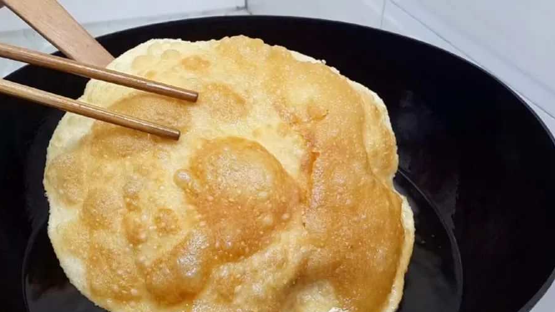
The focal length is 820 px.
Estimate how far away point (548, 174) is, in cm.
40.1
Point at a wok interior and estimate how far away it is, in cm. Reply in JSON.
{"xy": [430, 131], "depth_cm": 47.4}
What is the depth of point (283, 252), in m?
0.37
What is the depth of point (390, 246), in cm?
38.7
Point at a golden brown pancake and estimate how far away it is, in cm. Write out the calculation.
Pixel: (232, 206)
Endpoints: (47, 170), (410, 241)
Size in pixels = √((410 - 47)² + (241 - 170)²) = 370 px
Real size ≈ 17.0 cm
Depth = focal length · real size / size in pixels = 820 · 17.0 / 370 = 37.7 cm
